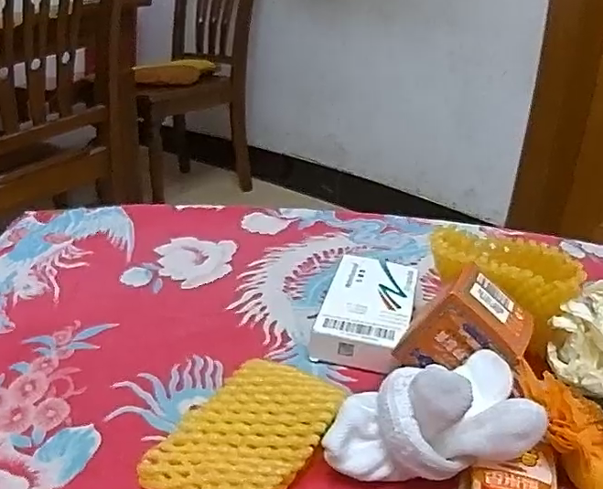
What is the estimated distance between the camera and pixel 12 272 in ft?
1.23

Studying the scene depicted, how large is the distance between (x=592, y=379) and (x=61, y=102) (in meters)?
1.09

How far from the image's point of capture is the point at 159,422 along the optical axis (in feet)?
0.81

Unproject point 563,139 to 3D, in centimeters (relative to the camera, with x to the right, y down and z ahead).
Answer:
(69.2, -32.3, 141.6)

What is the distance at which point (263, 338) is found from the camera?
12.26 inches

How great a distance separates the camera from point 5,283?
1.187 feet

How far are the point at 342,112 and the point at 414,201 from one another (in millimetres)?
372

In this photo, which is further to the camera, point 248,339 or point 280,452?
point 248,339

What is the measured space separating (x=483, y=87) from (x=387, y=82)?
30.6 centimetres

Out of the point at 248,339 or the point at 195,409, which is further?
the point at 248,339

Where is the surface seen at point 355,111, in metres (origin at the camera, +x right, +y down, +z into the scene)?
(0.164, -0.430, 1.775)

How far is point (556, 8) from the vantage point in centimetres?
124.6

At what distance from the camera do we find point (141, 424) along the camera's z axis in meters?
0.25

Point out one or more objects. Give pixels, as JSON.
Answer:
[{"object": "yellow foam net", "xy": [240, 443]}]

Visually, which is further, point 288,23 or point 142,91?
point 288,23

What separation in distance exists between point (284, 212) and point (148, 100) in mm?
1266

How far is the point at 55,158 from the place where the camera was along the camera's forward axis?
110.4 centimetres

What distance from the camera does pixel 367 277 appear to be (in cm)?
33.8
